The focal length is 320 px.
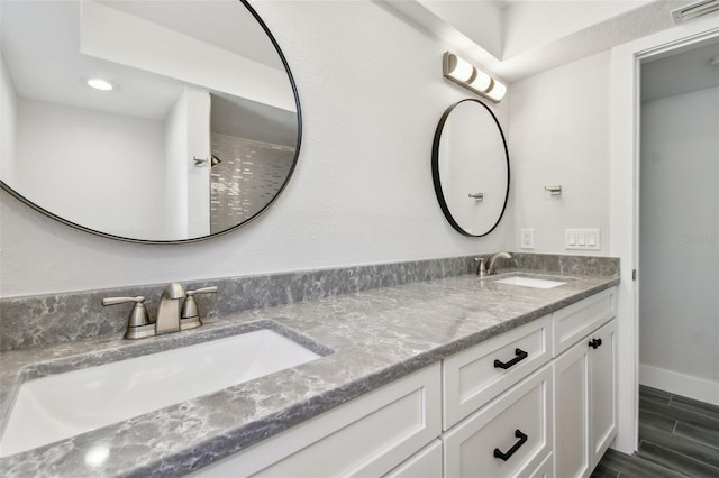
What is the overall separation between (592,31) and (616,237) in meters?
1.03

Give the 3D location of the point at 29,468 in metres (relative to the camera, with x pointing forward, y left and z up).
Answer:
(0.33, 0.34, -0.24)

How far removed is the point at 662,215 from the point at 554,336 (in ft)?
6.63

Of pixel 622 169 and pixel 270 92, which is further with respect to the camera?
pixel 622 169

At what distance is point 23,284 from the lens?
68cm

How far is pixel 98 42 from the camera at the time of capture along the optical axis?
739mm

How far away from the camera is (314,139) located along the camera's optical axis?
1131mm

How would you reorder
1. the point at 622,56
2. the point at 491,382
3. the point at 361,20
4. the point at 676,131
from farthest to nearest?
the point at 676,131 > the point at 622,56 > the point at 361,20 > the point at 491,382

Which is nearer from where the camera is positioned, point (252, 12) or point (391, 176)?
point (252, 12)

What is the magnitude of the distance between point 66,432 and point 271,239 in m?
0.63

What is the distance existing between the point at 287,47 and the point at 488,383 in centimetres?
118

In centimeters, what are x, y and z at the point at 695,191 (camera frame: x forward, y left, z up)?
(217, -229, 33)

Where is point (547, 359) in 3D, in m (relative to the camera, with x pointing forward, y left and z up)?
(1.05, -0.62, -0.40)

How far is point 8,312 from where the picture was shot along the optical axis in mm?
649

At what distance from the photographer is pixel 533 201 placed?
201 cm

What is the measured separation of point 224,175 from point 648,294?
2.97 metres

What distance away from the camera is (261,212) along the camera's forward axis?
3.25 ft

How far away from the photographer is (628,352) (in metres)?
1.61

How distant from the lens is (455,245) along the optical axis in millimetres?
1714

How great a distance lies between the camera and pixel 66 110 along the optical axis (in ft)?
2.33

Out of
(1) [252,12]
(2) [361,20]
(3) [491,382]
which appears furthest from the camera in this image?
(2) [361,20]

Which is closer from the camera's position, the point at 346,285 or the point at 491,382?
the point at 491,382

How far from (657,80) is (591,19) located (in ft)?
3.12
